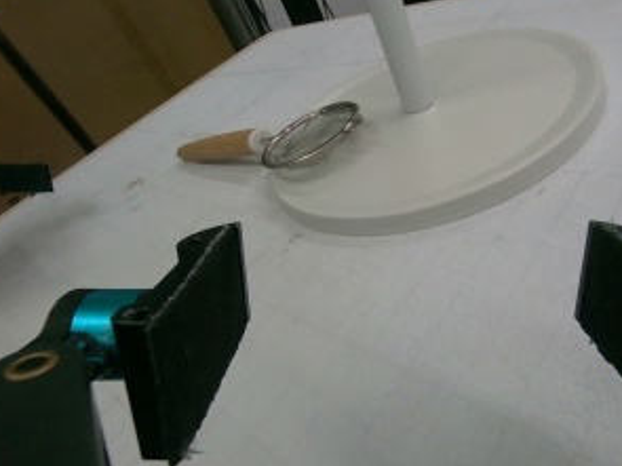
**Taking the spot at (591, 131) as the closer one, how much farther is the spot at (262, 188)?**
around 109 mm

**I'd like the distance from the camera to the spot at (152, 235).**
around 336 mm

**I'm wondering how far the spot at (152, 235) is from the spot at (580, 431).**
around 290 mm

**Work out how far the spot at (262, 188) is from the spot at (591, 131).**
around 200 mm

